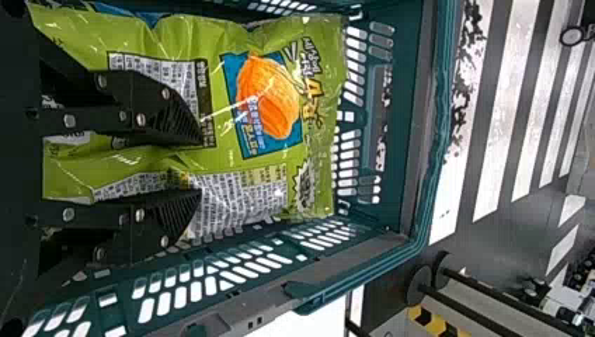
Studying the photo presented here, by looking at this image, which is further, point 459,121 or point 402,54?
point 459,121

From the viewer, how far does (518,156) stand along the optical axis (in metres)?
3.207

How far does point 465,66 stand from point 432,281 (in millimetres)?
1644

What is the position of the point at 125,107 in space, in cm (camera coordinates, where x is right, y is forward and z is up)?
(-8.7, 15.3, 3.0)

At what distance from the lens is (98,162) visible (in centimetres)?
18.4

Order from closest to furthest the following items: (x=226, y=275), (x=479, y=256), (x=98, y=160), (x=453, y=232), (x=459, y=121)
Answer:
(x=98, y=160) < (x=226, y=275) < (x=459, y=121) < (x=453, y=232) < (x=479, y=256)

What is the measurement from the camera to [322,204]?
31.1cm

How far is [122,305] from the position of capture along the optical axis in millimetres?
185

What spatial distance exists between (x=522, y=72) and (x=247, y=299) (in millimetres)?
3450

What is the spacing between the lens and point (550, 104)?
11.795 ft

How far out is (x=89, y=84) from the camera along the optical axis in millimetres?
143

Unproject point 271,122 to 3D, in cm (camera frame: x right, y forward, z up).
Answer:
(-2.1, 24.2, 3.5)

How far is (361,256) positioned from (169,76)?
7.92 inches

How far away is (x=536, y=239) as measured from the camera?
15.022 ft

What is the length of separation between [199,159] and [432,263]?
259.4cm

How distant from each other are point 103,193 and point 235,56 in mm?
127

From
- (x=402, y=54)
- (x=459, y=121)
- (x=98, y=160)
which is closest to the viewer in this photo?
(x=98, y=160)

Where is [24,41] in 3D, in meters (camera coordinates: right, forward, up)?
(-0.095, 0.105, 0.044)

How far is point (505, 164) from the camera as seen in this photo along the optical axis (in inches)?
118.01

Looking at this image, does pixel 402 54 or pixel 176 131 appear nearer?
pixel 176 131

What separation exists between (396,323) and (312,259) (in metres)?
2.403

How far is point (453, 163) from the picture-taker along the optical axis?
7.409 feet

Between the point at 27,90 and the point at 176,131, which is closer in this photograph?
the point at 27,90
